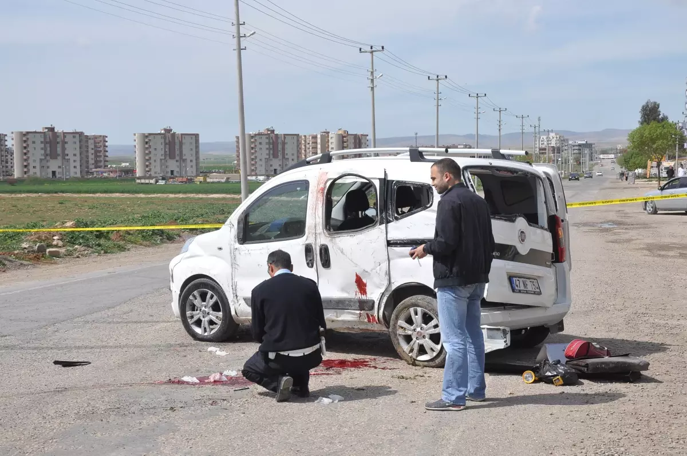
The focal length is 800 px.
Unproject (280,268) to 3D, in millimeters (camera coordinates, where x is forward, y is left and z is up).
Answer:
(6621, 523, -336)

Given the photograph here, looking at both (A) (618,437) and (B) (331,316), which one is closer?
(A) (618,437)

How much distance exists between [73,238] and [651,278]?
15687 millimetres

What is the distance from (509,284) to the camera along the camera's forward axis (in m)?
7.32

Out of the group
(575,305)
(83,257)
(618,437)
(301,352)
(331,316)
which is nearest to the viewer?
(618,437)

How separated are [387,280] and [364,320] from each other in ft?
1.67

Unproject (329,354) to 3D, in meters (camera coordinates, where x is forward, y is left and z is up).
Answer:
(8.45, 0.15, -1.33)

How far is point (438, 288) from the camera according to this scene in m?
6.14

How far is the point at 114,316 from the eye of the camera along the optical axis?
11000 millimetres

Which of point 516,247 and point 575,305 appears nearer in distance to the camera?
point 516,247

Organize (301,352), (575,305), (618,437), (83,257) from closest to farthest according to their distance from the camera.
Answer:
(618,437) < (301,352) < (575,305) < (83,257)

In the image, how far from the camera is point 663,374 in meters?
7.21

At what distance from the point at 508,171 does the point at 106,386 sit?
4.26 meters

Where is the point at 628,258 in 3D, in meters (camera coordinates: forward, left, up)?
(17.59, -6.27, -0.67)

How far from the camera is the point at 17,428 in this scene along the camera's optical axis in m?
5.72

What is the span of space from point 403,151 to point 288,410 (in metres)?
3.63

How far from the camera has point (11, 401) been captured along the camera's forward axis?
21.3 feet

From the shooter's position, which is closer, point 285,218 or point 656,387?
point 656,387

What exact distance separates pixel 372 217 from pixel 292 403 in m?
2.18

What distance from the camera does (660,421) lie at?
5.70 meters

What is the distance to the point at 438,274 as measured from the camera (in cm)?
605

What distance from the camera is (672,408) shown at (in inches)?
239

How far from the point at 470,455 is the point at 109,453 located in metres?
2.30
